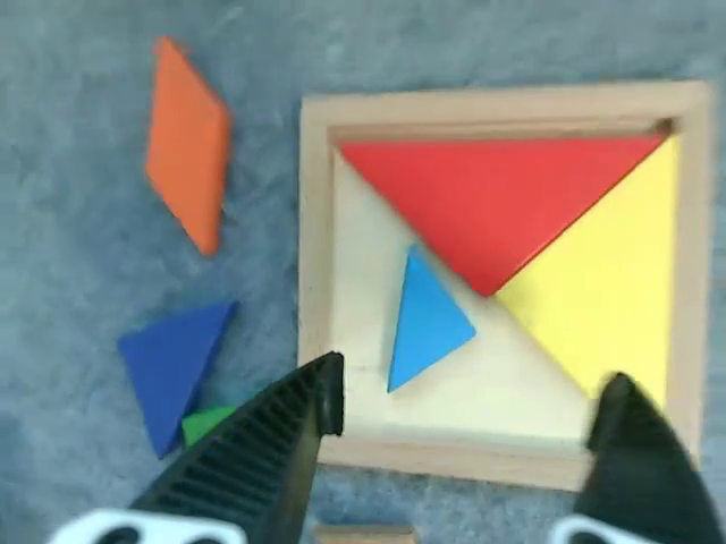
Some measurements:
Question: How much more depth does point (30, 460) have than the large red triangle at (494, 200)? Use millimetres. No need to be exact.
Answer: 51 mm.

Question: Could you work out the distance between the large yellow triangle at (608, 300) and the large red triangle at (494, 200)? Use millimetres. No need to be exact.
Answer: 44 mm.

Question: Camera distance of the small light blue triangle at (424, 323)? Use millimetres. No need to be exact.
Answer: 161 mm.

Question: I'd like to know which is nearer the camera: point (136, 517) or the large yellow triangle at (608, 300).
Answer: Point (136, 517).

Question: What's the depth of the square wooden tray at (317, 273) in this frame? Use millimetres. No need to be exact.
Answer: 166 mm.

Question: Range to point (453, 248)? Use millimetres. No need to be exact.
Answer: 155 mm.

